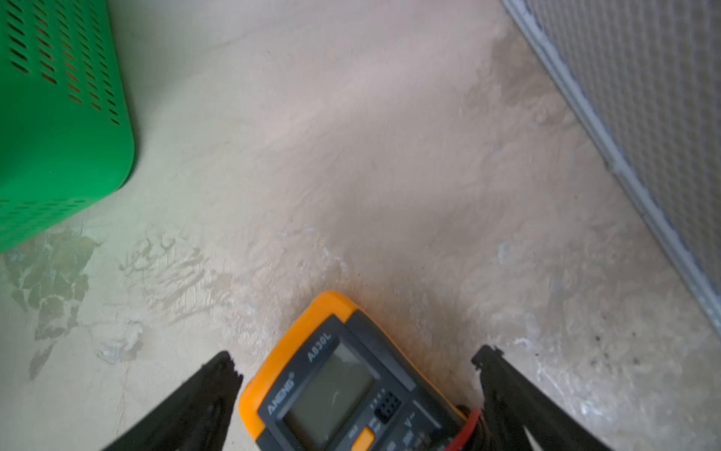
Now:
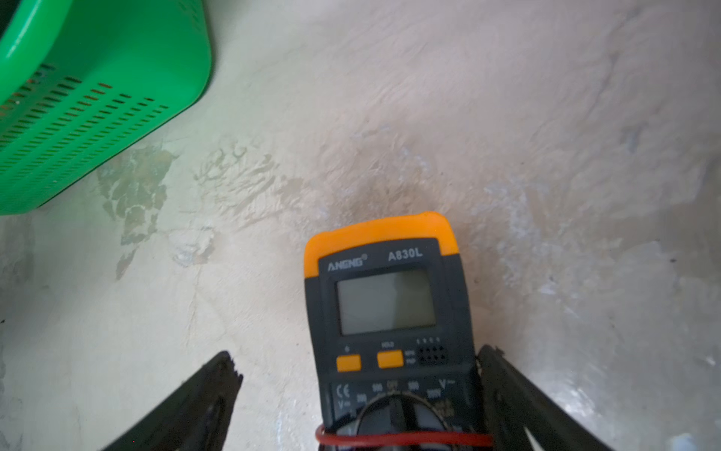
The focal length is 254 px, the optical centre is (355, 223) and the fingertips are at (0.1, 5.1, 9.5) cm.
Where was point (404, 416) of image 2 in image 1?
out of view
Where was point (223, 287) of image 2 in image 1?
[154, 385]
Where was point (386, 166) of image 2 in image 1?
[310, 265]
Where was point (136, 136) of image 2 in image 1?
[50, 224]
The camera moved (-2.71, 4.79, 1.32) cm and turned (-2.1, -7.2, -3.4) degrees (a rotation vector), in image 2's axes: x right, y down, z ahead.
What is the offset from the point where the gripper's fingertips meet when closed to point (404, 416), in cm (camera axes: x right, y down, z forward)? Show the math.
Same point in image 1: out of view, so can't triangulate
Depth ≈ 8.6 cm
Right of the camera ≈ 1.6 cm
Down from the camera ≈ 6.1 cm
Offset = (right, down, depth) - fingertips = (1.6, 6.1, 8.6) - (0.1, 5.1, 9.5) = (1.5, 1.0, -0.9) cm
Between the fingers? yes
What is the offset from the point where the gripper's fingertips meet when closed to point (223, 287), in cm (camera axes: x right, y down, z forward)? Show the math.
Same point in image 1: (154, 385)
Lens distortion: small, but non-square pixels can throw off triangulation
Depth ≈ 18.4 cm
Right of the camera ≈ -9.6 cm
Down from the camera ≈ 4.3 cm
Offset = (right, down, depth) - fingertips = (-9.6, 4.3, 18.4) - (0.1, 5.1, 9.5) = (-9.7, -0.8, 8.9) cm
Between the fingers? no
